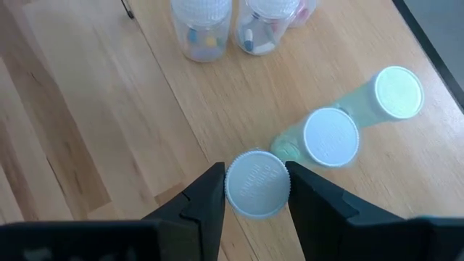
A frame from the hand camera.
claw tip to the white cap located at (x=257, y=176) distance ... 0.017 metres
